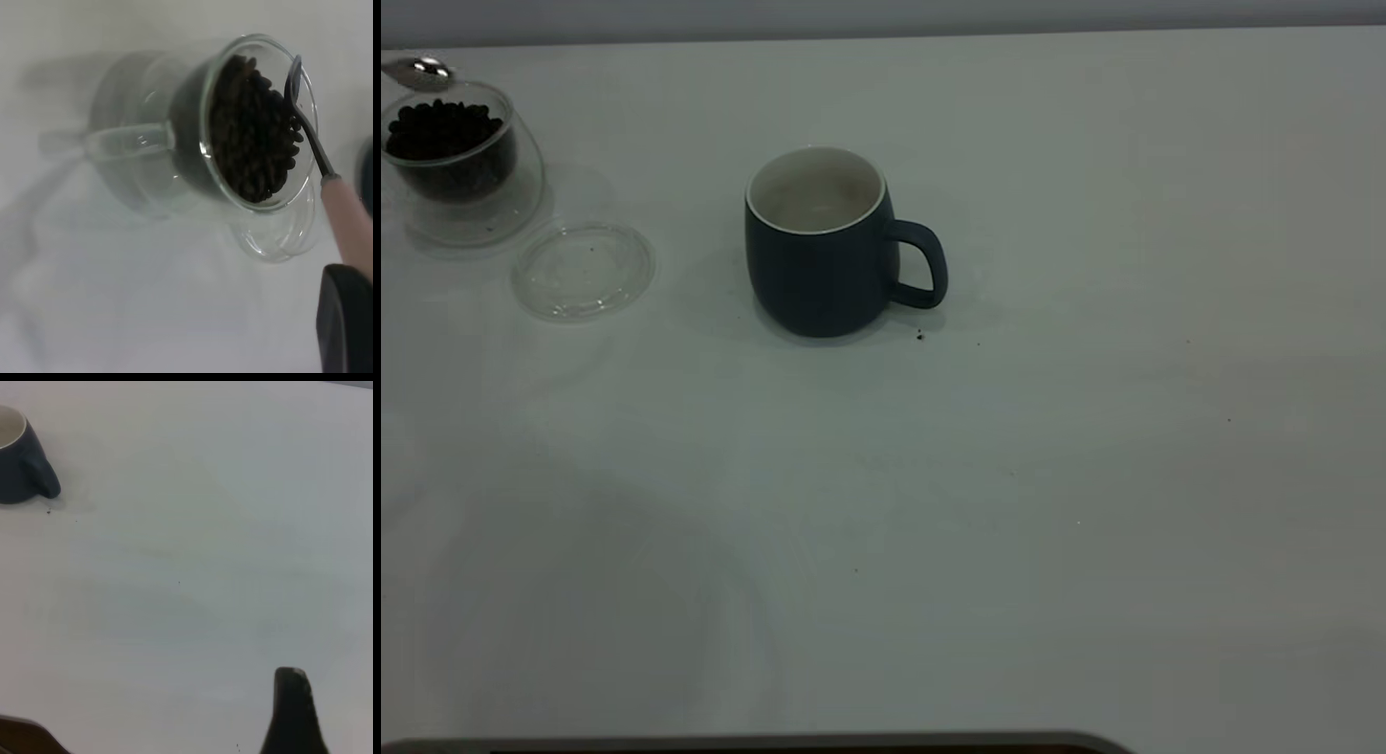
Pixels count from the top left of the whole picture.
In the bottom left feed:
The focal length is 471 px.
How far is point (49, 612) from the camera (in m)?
0.51
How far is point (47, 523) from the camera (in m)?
0.57
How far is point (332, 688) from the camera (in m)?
0.48
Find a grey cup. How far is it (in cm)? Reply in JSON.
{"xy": [4, 455], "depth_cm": 51.4}
